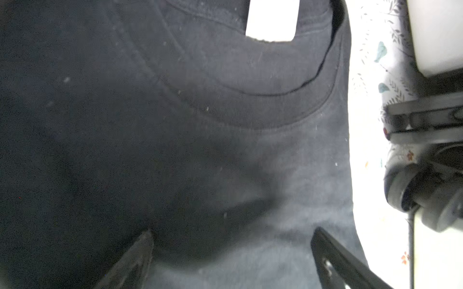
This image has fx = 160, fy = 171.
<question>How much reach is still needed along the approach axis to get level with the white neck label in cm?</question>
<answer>5.8 cm</answer>
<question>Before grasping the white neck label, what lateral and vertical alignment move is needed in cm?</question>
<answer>right 2.6 cm, up 10.7 cm</answer>
